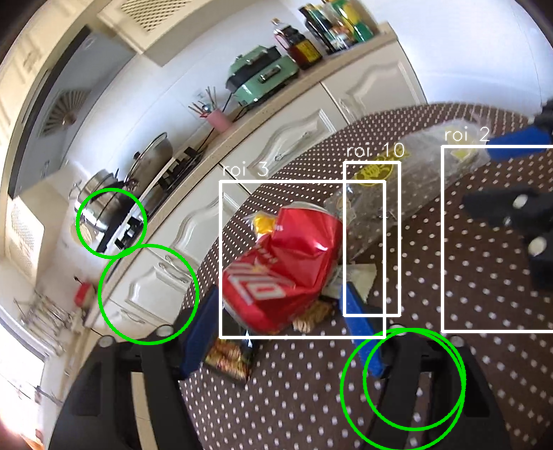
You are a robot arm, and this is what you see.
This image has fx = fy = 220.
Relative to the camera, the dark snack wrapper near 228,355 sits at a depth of 17cm.
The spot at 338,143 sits 32cm from the camera.
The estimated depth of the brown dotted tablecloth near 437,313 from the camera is 10cm.
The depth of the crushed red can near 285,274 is 14cm.
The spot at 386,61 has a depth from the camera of 54cm.
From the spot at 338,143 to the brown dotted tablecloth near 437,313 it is 28cm.
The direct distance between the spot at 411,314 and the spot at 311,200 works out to 18cm.
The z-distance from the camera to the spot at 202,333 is 8cm.
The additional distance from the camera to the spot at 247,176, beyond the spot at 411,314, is 56cm.
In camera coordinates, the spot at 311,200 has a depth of 27cm.
